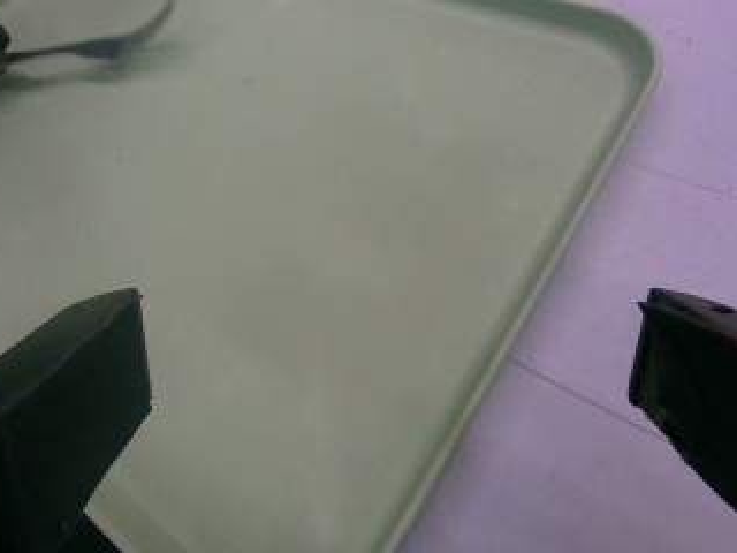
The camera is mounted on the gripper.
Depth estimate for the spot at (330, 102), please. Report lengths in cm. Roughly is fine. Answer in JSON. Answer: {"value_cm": 23}
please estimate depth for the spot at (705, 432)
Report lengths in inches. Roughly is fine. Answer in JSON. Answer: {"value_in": 3}
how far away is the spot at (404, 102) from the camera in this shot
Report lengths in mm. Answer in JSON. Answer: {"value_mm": 228}
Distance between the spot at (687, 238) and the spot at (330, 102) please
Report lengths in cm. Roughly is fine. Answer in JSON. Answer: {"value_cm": 16}
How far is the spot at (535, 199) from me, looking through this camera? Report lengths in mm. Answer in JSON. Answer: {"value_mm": 197}
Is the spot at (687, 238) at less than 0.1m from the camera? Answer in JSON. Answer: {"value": false}
